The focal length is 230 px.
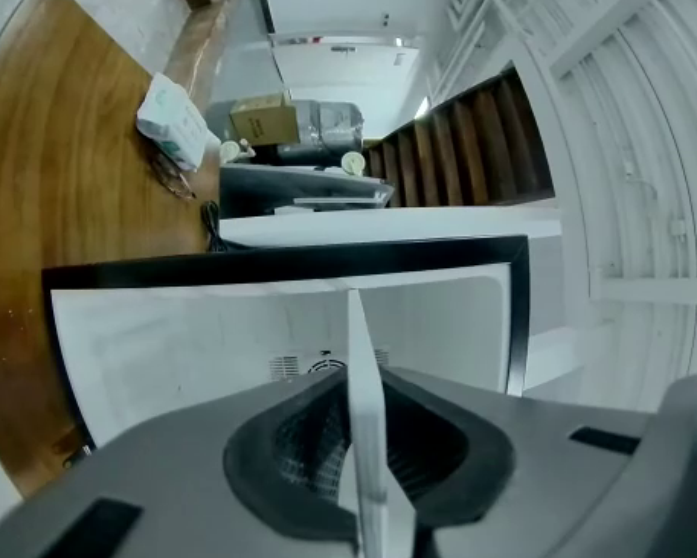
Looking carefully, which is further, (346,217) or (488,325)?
(346,217)

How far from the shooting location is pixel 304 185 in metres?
1.247

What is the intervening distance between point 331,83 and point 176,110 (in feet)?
12.780

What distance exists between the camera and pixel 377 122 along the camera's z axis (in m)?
4.141

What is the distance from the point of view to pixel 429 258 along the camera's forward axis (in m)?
0.152

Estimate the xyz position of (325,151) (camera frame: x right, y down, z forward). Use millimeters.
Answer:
(-235, -1260, 2078)

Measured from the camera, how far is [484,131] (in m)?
1.827

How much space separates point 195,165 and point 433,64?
3974 mm

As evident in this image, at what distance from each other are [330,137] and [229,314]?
217.8 cm

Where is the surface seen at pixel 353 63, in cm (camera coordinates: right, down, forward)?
(4.1, -313.3, 254.1)

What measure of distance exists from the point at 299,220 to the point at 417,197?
1.904 meters

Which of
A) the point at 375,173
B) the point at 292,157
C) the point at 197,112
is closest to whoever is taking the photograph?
the point at 197,112

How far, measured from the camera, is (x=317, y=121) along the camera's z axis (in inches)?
76.04

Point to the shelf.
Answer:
(363, 406)

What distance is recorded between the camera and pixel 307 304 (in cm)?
37.6

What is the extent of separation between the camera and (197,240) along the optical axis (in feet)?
1.723

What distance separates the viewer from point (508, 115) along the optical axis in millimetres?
1562

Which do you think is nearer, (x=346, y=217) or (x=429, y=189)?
(x=346, y=217)
